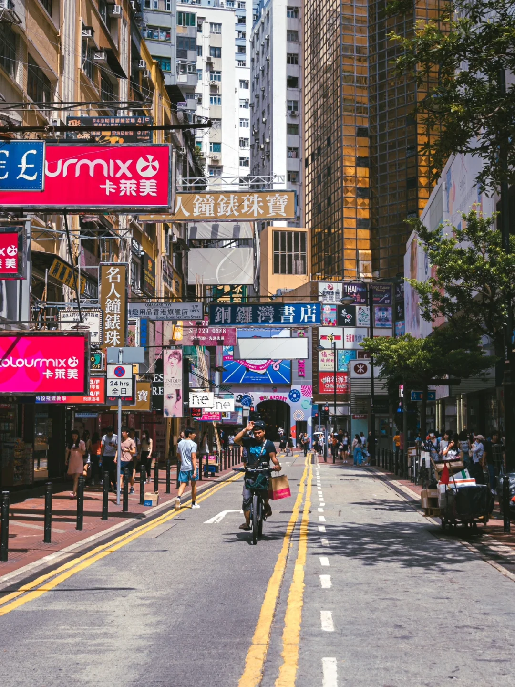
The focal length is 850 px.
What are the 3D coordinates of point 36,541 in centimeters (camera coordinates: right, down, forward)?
(-381, 341, 1457)

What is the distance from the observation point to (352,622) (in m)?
8.17

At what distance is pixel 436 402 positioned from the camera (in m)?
57.1

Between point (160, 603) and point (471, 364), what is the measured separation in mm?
24808

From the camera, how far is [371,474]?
3925 cm

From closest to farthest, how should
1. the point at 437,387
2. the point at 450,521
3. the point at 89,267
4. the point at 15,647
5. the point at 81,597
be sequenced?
the point at 15,647 → the point at 81,597 → the point at 450,521 → the point at 89,267 → the point at 437,387

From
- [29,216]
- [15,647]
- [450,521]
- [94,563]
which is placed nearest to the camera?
[15,647]

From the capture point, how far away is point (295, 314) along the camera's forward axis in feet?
97.3

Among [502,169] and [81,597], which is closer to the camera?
[81,597]

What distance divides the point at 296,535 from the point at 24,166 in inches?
317

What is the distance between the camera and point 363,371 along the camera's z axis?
66062 mm

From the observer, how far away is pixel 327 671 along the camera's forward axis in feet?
21.3

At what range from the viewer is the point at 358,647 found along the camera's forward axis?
7.20 metres

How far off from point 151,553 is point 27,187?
6.43m

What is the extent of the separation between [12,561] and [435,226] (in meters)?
42.4

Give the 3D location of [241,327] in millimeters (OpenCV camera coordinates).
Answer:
(-603, -585, 31891)

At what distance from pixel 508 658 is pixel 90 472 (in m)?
23.8

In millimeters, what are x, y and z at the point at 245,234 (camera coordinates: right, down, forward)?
(-540, -5014, 39062)

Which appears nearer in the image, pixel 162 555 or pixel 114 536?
pixel 162 555

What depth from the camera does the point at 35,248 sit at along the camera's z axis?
2567cm

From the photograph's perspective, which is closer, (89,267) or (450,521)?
(450,521)

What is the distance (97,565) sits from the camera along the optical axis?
1224 cm

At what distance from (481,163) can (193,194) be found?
13.8 metres
